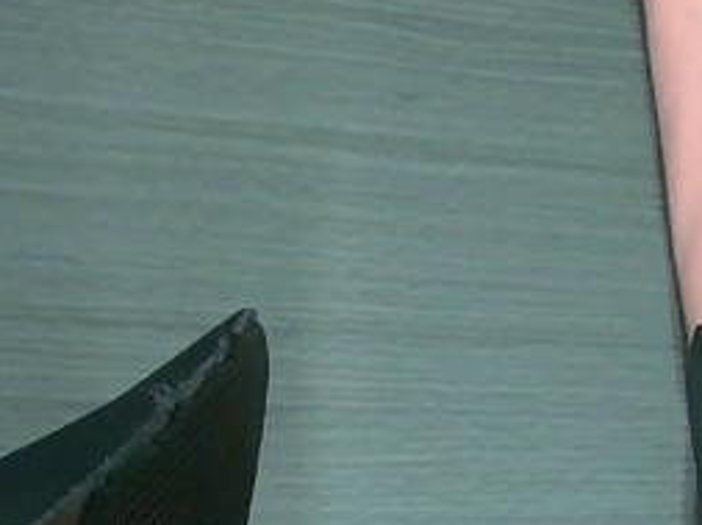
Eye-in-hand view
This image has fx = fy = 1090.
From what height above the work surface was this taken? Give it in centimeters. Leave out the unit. 36.6
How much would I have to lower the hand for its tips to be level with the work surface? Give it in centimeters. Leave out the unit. 22.2
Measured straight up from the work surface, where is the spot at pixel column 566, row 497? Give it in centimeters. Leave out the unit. 0.0
